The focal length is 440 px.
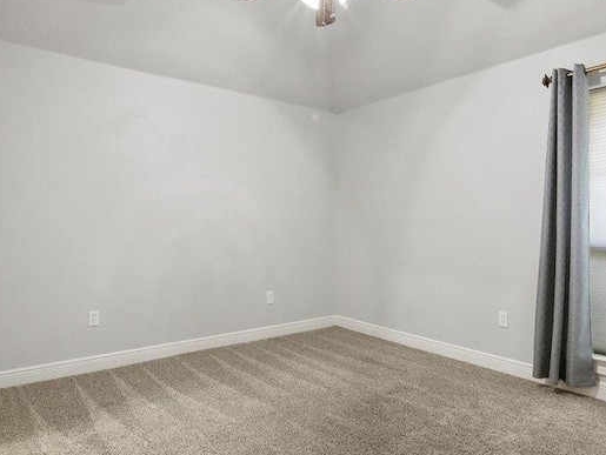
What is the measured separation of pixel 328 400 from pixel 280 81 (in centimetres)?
287

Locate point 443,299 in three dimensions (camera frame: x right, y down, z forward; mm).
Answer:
(1206, 618, 3747)

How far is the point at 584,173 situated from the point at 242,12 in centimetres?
263

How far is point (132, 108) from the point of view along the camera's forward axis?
3545 millimetres

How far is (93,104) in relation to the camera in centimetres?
336

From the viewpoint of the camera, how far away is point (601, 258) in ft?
9.24

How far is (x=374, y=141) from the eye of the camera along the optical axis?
4.39 metres

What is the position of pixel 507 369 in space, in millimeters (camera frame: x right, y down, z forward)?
(1534, 1067, 3240)

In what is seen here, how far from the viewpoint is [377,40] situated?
12.0 ft

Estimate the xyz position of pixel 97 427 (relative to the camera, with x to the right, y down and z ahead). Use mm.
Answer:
(-1124, 1095, 2410)

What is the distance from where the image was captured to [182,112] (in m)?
3.81

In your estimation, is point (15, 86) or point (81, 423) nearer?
point (81, 423)

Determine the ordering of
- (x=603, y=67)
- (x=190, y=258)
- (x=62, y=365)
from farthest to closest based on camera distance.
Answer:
(x=190, y=258), (x=62, y=365), (x=603, y=67)

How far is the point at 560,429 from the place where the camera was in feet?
7.67

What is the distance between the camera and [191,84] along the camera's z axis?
12.6 feet

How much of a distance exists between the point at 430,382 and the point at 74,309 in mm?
2630

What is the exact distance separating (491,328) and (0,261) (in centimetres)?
357

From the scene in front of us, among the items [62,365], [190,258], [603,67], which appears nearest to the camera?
[603,67]

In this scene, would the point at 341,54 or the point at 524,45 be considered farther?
the point at 341,54

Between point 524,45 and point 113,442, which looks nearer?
point 113,442

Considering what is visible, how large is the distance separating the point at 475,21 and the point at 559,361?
7.75ft

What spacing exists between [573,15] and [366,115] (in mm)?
2038

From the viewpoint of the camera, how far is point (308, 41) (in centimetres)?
388
